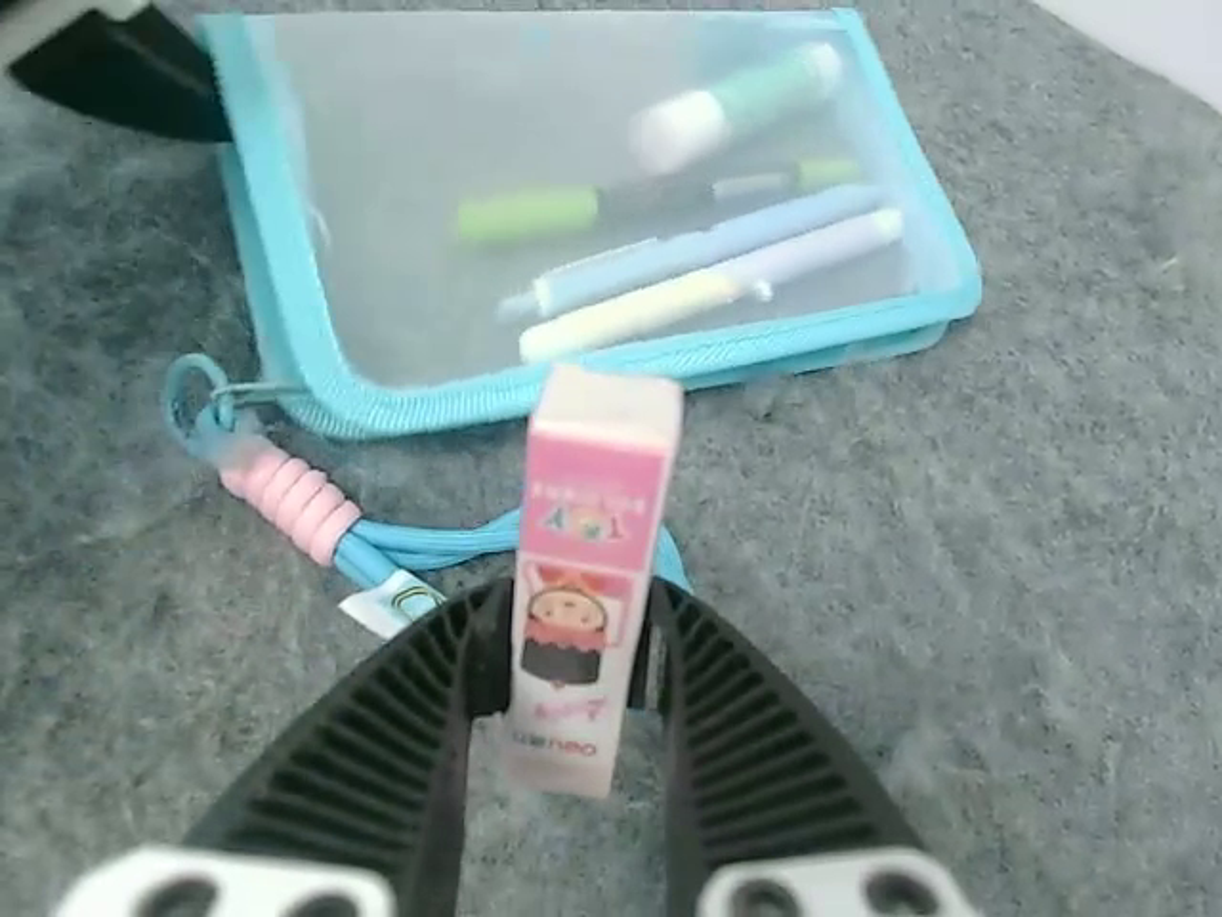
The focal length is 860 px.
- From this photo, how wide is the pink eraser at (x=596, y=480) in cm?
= 1.8
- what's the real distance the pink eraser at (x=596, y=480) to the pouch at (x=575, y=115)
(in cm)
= 20.6
